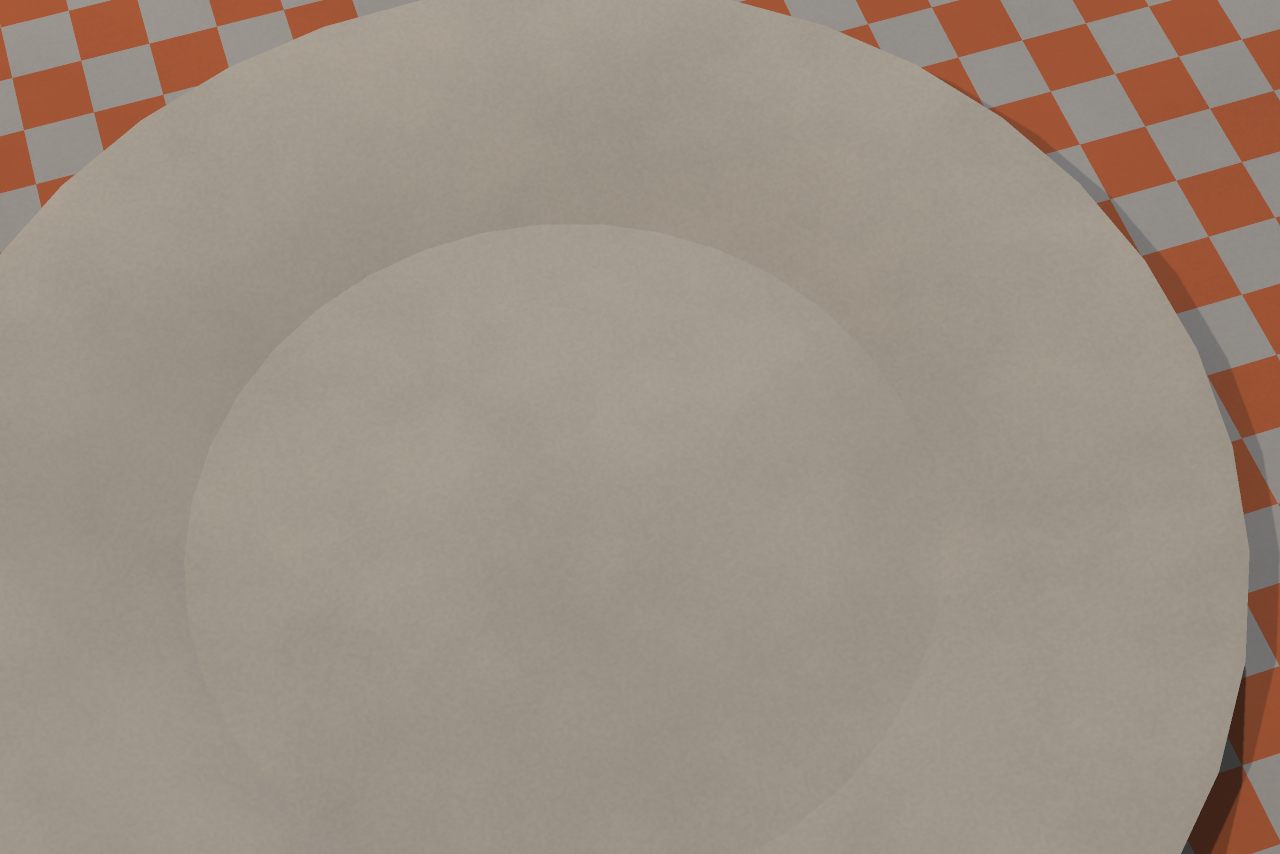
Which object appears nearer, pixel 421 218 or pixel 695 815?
pixel 695 815

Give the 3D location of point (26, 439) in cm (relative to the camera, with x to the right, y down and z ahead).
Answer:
(-9.9, 0.2, 33.2)

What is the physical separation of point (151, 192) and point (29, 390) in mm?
42

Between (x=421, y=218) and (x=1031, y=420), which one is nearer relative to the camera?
(x=1031, y=420)

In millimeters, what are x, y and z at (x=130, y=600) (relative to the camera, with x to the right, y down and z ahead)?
(-80, 27, 323)

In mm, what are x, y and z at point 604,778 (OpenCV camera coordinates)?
(-5, 53, 311)

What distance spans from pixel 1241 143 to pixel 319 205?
6.56 inches

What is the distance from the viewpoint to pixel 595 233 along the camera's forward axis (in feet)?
1.185

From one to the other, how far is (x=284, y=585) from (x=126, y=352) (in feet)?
0.163

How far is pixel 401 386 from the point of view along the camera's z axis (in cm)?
34.6

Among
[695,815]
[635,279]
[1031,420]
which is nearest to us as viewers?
[695,815]

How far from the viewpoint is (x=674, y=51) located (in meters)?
0.370

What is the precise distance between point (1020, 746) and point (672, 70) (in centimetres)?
13.8

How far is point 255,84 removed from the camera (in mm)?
365

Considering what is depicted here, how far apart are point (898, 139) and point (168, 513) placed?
140 millimetres

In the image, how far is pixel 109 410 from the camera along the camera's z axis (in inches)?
13.27

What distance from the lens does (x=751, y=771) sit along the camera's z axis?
311 millimetres

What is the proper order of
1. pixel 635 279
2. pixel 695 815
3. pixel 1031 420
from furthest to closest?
pixel 635 279 → pixel 1031 420 → pixel 695 815

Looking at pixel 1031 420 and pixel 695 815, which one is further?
pixel 1031 420

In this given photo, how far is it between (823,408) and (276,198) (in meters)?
0.102

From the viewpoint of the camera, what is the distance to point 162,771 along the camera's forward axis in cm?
30.7

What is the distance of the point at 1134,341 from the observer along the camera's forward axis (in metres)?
0.337

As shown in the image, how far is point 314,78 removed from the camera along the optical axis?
0.367 metres
